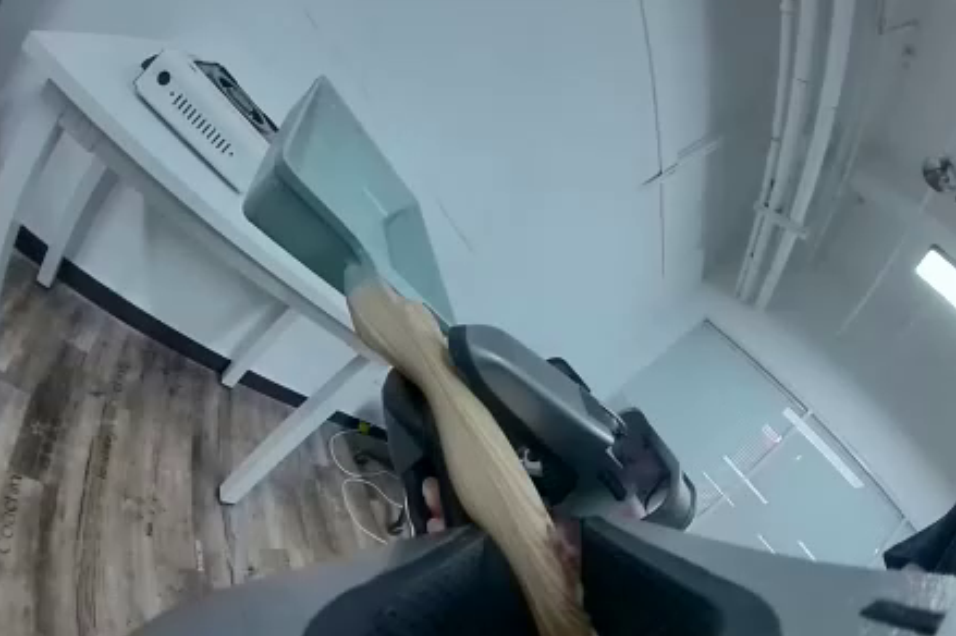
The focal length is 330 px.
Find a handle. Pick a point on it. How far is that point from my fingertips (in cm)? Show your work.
Where the fingertips would meet: pixel (550, 516), depth ~ 11.0 cm
Handle: pixel (486, 465), depth ~ 10.4 cm
Forward = object depth - fingertip depth = 10.4 - 11.0 = -0.6 cm
Right of the fingertips ~ -2.1 cm
Down from the fingertips ~ -2.1 cm
Distance = sqrt(forward**2 + right**2 + down**2) = sqrt((-0.6)**2 + (-2.1)**2 + (-2.1)**2) = 3.0 cm
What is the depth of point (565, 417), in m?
0.128
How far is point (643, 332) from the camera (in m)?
2.755
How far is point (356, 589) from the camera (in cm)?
6.2
